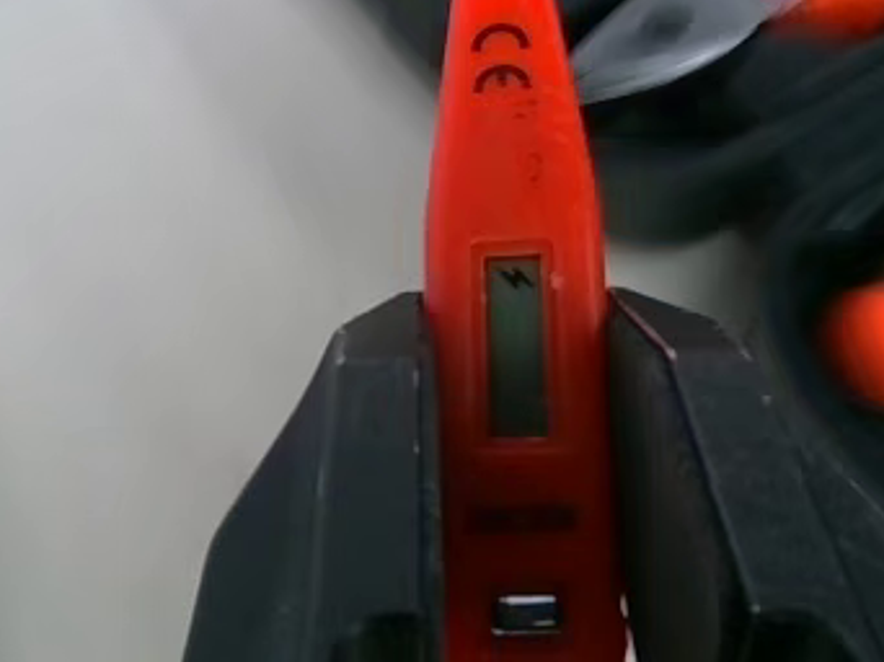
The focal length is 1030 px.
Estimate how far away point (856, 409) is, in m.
0.147
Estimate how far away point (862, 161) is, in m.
0.160
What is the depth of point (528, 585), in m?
0.084
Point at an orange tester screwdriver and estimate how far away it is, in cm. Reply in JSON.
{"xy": [515, 301], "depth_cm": 8.7}
